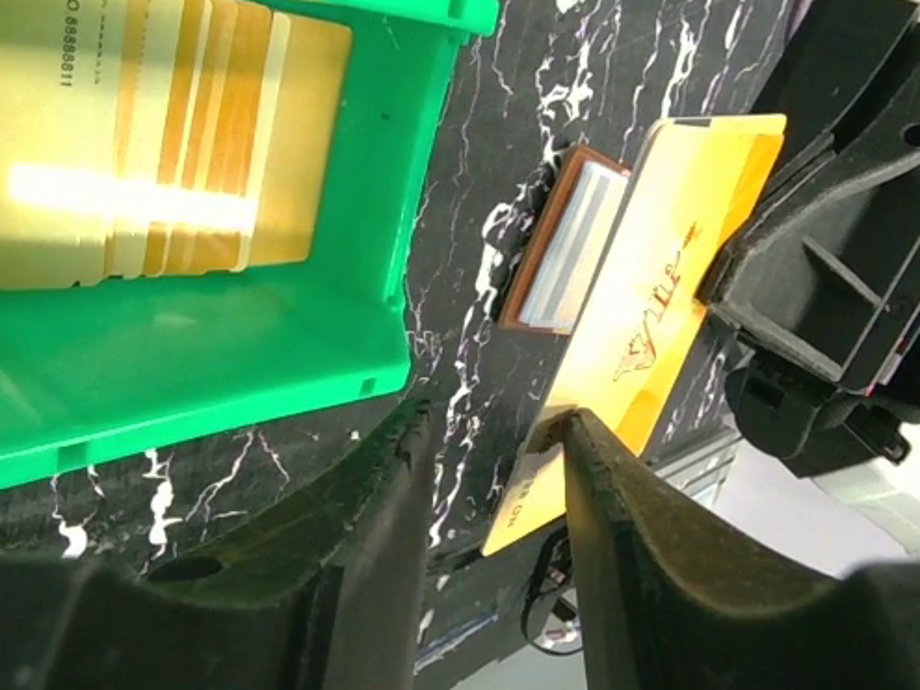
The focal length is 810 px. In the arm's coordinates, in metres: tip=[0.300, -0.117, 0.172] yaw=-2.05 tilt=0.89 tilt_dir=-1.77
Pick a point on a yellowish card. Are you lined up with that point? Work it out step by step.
Yellowish card: pixel (43, 2)
Where the gripper would land if it went straight down: (105, 179)
Gap right in the image ≈ -0.001 m
Gap up in the image ≈ 0.048 m
Image right, in the arm's axes = (cos(yaw), sin(yaw)) = (cos(-2.05), sin(-2.05)) = (-0.461, -0.887)
Image up, in the arm's axes = (-sin(yaw), cos(yaw)) = (0.887, -0.461)
Move = gap right × image right + gap up × image up = -0.001 × (-0.461, -0.887) + 0.048 × (0.887, -0.461) = (0.043, -0.021) m
Goal = tip + move = (0.300, -0.117) + (0.043, -0.021) = (0.343, -0.138) m
Distance to move = √(0.043² + (-0.021)²) = 0.048 m
Lined up (within 0.02 m)? 0.048 ≥ 0.02, so no
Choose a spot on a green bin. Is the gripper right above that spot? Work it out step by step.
Green bin: pixel (38, 384)
Where the gripper would land if it went straight down: (105, 179)
Gap right in the image ≈ -0.045 m
Gap up in the image ≈ -0.021 m
Image right, in the arm's axes = (cos(yaw), sin(yaw)) = (cos(-2.05), sin(-2.05)) = (-0.461, -0.887)
Image up, in the arm's axes = (-sin(yaw), cos(yaw)) = (0.887, -0.461)
Move = gap right × image right + gap up × image up = -0.045 × (-0.461, -0.887) + (-0.021) × (0.887, -0.461) = (0.002, 0.050) m
Goal = tip + move = (0.300, -0.117) + (0.002, 0.050) = (0.302, -0.067) m
Distance to move = √(0.002² + 0.050²) = 0.050 m
Lined up (within 0.02 m)? 0.050 ≥ 0.02, so no
